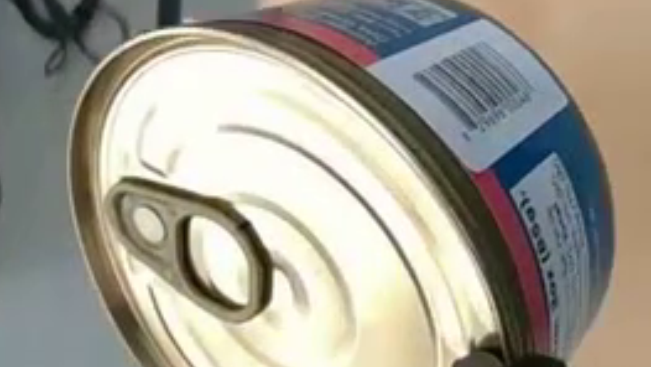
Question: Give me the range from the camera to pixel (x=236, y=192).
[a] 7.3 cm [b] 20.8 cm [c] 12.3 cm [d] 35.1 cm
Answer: [c]

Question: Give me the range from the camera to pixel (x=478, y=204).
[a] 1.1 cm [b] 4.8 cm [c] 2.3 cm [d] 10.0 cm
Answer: [d]

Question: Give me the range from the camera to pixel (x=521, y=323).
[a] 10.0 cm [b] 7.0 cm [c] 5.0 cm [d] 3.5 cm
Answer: [a]

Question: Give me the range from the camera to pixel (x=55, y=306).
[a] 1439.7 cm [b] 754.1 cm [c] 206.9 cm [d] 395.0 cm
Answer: [c]

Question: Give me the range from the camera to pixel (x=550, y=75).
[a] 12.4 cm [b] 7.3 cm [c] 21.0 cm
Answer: [a]

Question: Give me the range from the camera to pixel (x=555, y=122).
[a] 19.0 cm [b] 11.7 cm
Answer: [b]

